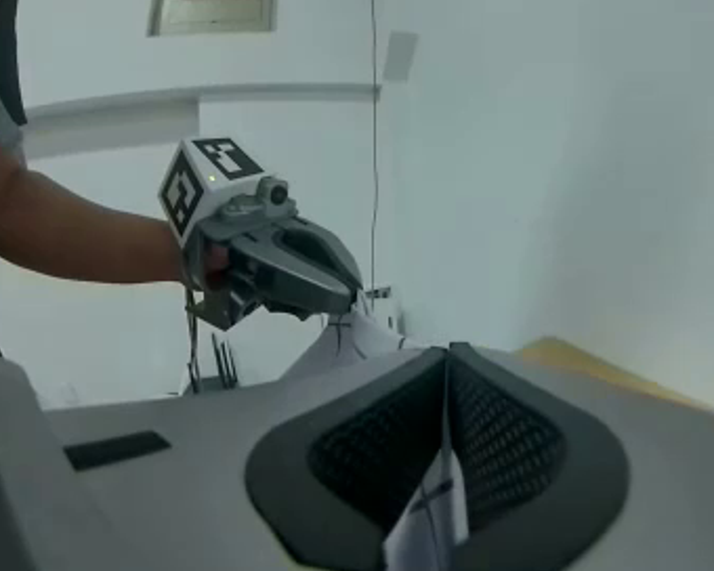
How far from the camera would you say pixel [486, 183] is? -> It's roughly 638 mm from the lens.
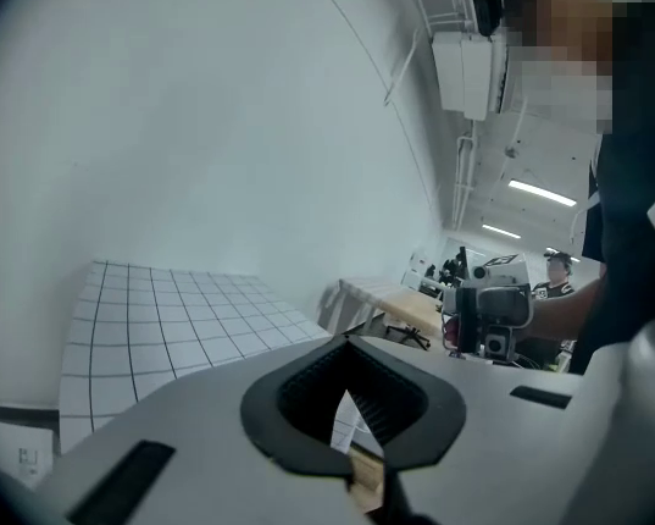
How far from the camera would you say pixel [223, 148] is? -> It's roughly 485 mm from the lens.
